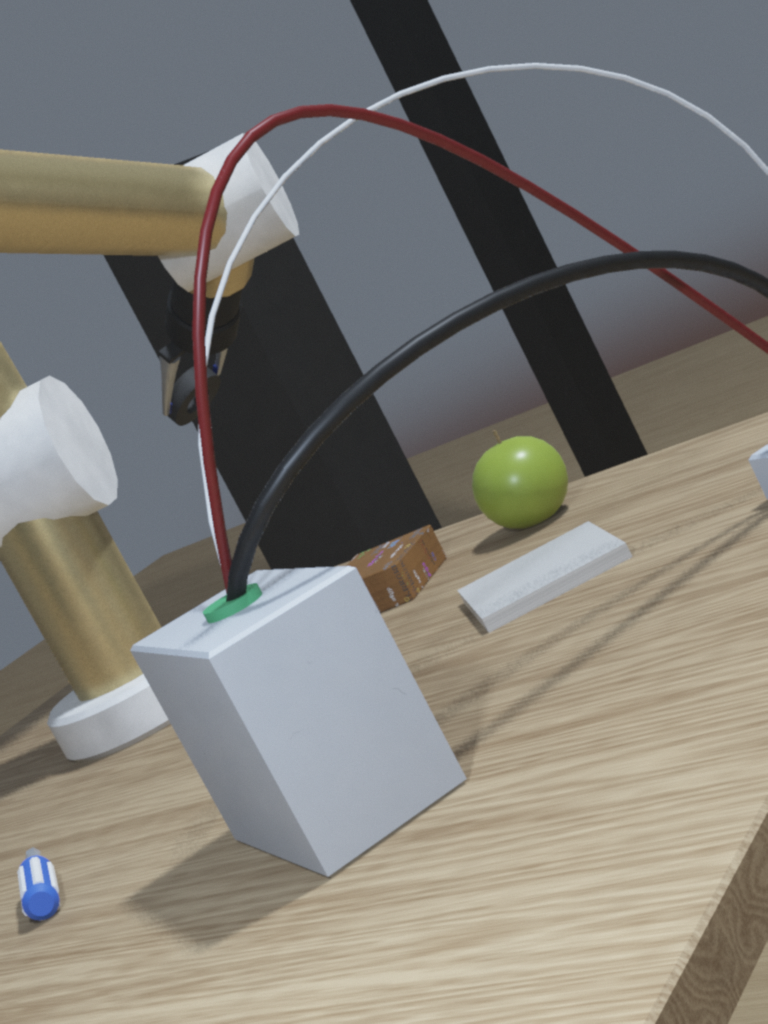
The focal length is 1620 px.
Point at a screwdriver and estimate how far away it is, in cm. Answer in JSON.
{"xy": [38, 886], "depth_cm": 82.8}
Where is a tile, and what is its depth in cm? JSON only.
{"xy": [543, 575], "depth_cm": 95.7}
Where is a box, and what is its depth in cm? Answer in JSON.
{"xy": [400, 567], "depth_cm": 110.1}
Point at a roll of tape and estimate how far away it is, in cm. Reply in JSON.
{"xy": [187, 396], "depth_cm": 160.5}
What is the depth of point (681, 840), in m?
0.566
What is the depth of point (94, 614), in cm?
111.4
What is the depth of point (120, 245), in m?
1.275
